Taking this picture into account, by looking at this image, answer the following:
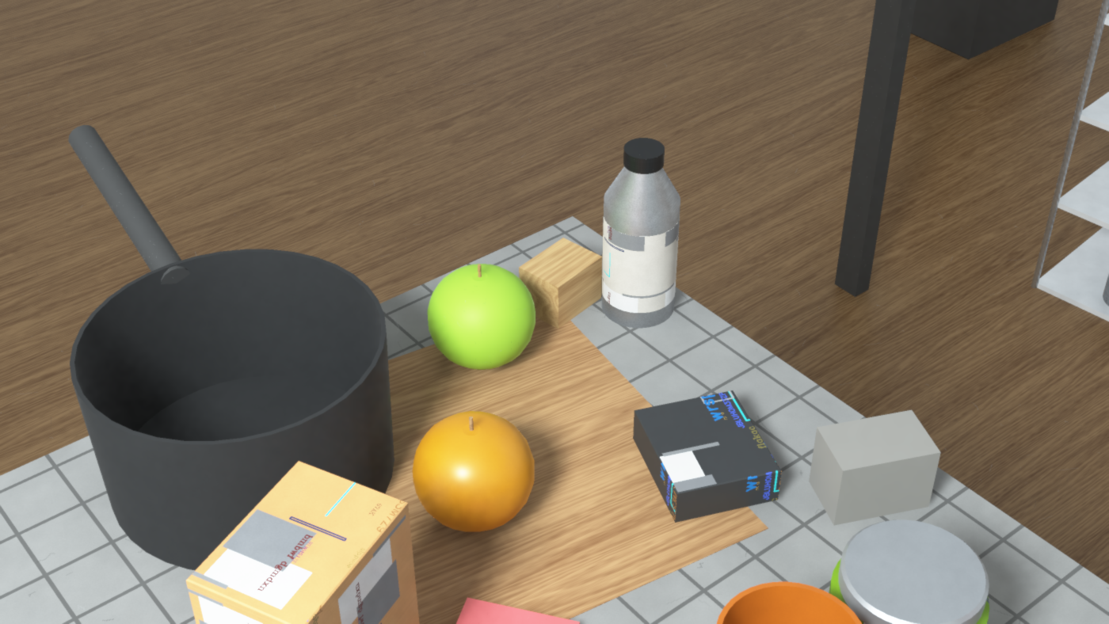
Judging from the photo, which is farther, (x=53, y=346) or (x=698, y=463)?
(x=53, y=346)

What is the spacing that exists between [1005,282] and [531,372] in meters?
1.589

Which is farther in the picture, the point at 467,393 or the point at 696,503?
the point at 467,393

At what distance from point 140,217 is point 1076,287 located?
6.016 ft

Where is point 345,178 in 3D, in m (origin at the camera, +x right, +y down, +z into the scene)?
(-0.397, -0.254, 2.710)

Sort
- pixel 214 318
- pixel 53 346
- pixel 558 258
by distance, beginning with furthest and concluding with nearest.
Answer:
1. pixel 53 346
2. pixel 558 258
3. pixel 214 318

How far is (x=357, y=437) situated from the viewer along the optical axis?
0.900 metres

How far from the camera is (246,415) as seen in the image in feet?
3.359

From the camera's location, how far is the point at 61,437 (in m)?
2.140

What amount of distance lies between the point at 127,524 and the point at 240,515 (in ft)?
0.309

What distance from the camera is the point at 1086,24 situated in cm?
321.3

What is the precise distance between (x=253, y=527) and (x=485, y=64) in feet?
7.959

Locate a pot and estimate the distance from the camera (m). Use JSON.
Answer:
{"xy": [223, 379], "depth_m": 1.052}

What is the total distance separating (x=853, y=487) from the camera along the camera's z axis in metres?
0.924

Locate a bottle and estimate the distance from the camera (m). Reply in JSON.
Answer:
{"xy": [640, 239], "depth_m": 1.058}

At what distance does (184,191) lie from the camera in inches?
105.39

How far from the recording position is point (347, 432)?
34.91 inches

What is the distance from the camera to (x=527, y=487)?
915 mm

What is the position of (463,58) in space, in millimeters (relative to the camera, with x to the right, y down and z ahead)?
(-199, -552, 3094)
